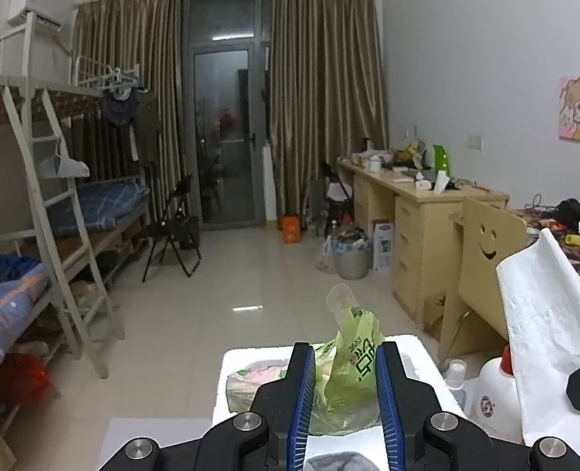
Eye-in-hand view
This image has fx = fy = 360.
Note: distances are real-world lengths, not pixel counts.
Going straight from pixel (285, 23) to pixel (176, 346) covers 3.11 meters.
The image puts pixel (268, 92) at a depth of 3.55 meters.
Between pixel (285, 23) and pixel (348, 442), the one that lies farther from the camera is pixel (285, 23).
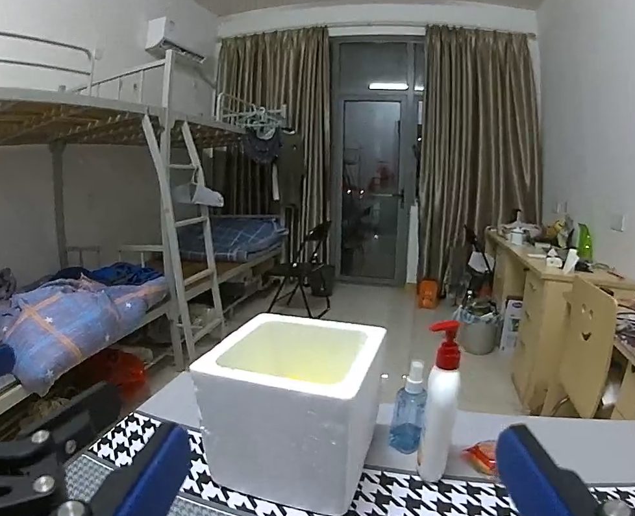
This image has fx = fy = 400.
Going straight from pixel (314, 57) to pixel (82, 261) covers 2.89 meters.
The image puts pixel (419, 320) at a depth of 3.09 meters.
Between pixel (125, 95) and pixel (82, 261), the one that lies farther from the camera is pixel (125, 95).
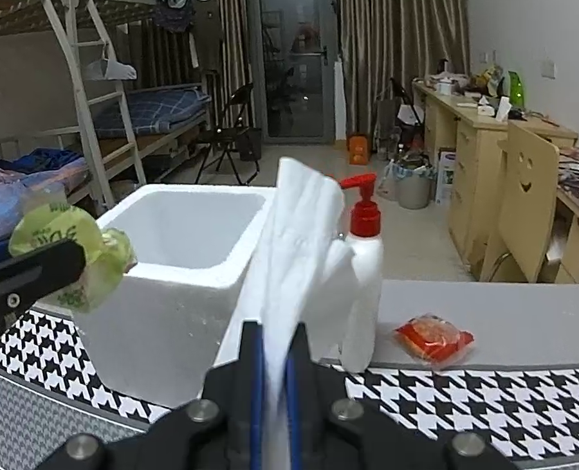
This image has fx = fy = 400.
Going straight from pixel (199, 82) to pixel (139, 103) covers 0.62 meters.
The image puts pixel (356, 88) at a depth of 3.47 meters.
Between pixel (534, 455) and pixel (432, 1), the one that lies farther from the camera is pixel (432, 1).
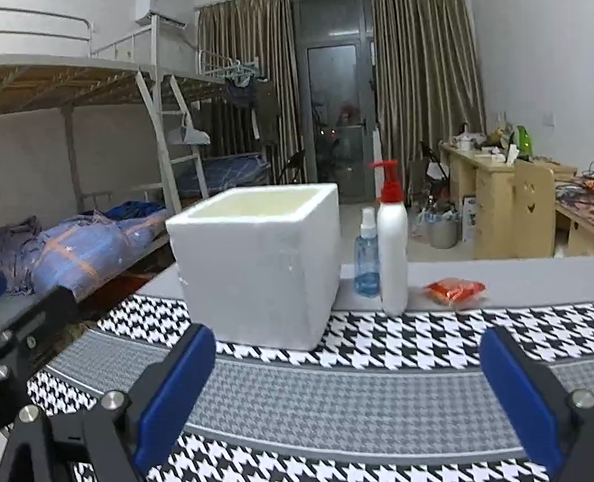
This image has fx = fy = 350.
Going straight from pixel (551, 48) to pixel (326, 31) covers 2.74 meters.
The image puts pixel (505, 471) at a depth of 0.18 meters.
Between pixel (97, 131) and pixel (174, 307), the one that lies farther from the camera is pixel (97, 131).
